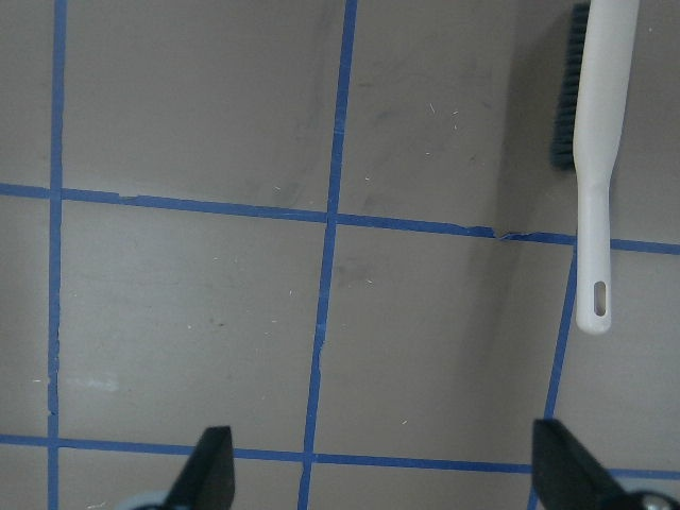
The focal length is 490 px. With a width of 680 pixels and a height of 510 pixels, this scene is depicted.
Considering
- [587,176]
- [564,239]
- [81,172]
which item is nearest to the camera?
[587,176]

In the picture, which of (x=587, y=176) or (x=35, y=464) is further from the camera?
(x=35, y=464)

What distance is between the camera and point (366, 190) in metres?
0.449

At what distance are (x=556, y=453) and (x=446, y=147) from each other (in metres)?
0.354

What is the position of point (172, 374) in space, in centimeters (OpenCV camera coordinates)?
(-16.0, 11.1, 46.7)

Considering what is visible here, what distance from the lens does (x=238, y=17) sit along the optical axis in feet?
1.371

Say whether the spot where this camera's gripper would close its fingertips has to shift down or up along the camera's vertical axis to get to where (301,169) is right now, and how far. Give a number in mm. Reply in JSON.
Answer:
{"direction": "up", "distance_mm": 136}

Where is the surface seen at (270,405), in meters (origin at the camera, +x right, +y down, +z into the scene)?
(-0.069, 0.144, 0.478)

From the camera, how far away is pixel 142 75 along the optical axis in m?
0.421

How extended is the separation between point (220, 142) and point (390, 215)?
16.5cm

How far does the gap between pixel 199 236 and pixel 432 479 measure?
335 mm

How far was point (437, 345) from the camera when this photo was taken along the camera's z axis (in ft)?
1.567

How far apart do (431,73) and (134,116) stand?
262mm

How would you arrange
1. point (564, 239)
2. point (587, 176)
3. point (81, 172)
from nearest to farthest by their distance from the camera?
point (587, 176) → point (81, 172) → point (564, 239)

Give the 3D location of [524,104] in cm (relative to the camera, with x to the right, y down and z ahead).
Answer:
(16.5, -13.7, 44.4)

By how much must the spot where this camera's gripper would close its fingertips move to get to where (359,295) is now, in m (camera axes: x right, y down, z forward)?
(0.005, -0.021, 0.304)

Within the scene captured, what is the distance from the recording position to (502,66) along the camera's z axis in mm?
437

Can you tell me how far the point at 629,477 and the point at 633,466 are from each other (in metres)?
0.013

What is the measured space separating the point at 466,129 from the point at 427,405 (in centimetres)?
26.7

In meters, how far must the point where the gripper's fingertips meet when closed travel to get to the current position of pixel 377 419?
0.343

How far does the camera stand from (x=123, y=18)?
0.413 meters

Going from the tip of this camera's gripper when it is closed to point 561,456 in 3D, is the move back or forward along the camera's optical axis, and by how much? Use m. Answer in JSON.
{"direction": "back", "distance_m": 0.035}

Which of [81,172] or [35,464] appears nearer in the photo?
[81,172]

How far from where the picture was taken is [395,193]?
0.451 m

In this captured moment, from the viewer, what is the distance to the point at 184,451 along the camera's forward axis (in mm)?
481

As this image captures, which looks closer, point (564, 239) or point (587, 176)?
point (587, 176)

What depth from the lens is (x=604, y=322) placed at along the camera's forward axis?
1.270 feet
